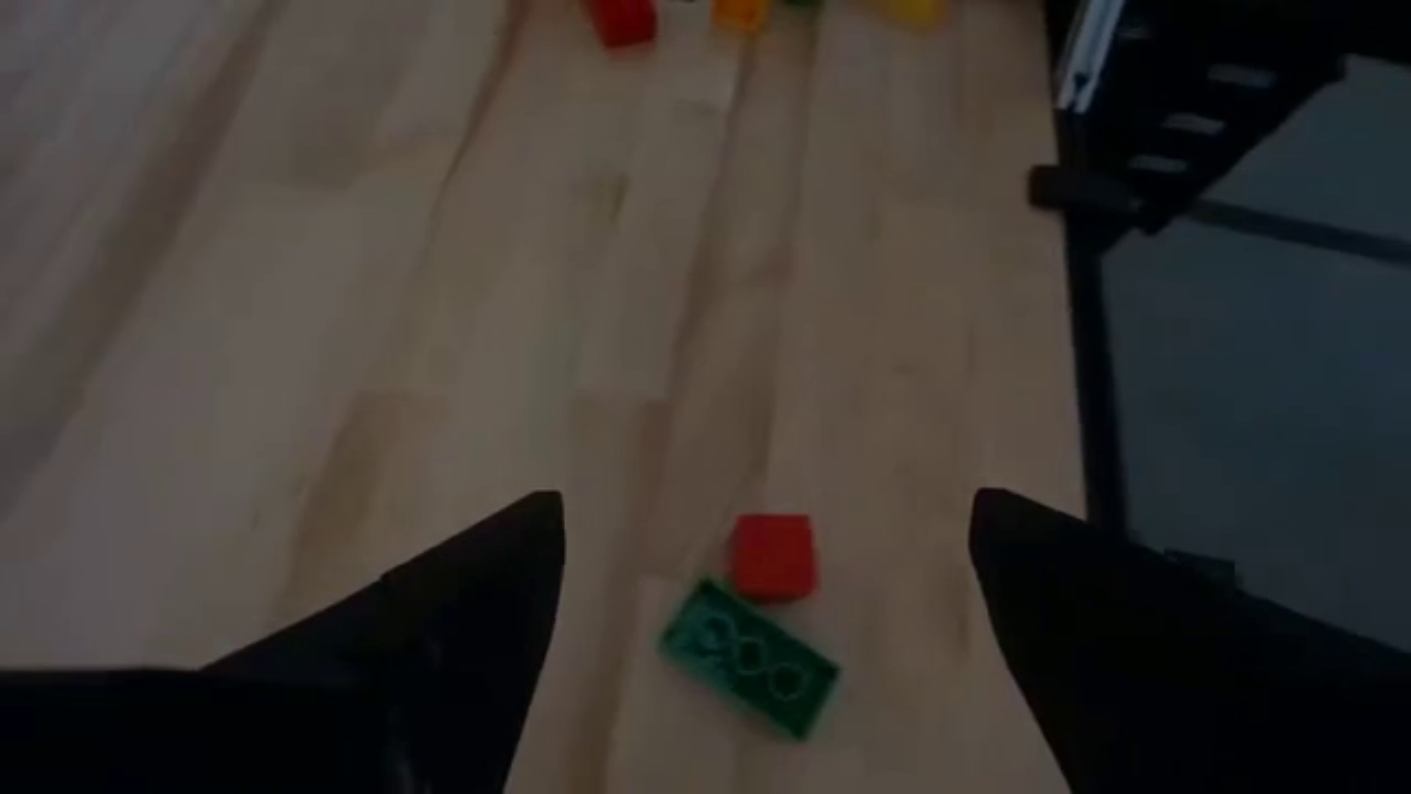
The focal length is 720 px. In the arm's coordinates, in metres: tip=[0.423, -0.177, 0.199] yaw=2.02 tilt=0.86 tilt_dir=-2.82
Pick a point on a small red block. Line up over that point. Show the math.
Small red block: at (772, 559)
Going straight down, the gripper lands at: (669, 687)
Offset right in the picture: about 0.035 m
Offset up in the picture: about 0.043 m
Picture right, in the arm's axes = (cos(yaw), sin(yaw)) = (cos(2.02), sin(2.02)) = (-0.434, 0.901)
Picture up, in the arm's axes = (-sin(yaw), cos(yaw)) = (-0.901, -0.434)
Move = offset right * picture right + offset up * picture up = 0.035 * (-0.434, 0.901) + 0.043 * (-0.901, -0.434) = (-0.054, 0.013) m
Target = tip + move = (0.423, -0.177) + (-0.054, 0.013) = (0.369, -0.164) m
Length of the move = sqrt((-0.054)^2 + 0.013^2) = 0.056 m
Lined up before the move (within 0.02 m)? 0.056 >= 0.02, so no
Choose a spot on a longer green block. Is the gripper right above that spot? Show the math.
Longer green block: at (748, 656)
Going straight down, the gripper lands at: (669, 687)
Offset right in the picture: about 0.028 m
Offset up in the picture: about 0.009 m
Picture right, in the arm's axes = (cos(yaw), sin(yaw)) = (cos(2.02), sin(2.02)) = (-0.434, 0.901)
Picture up, in the arm's axes = (-sin(yaw), cos(yaw)) = (-0.901, -0.434)
Move = offset right * picture right + offset up * picture up = 0.028 * (-0.434, 0.901) + 0.009 * (-0.901, -0.434) = (-0.020, 0.021) m
Target = tip + move = (0.423, -0.177) + (-0.020, 0.021) = (0.403, -0.156) m
Length of the move = sqrt((-0.020)^2 + 0.021^2) = 0.029 m
Lined up (within 0.02 m)? 0.029 >= 0.02, so no
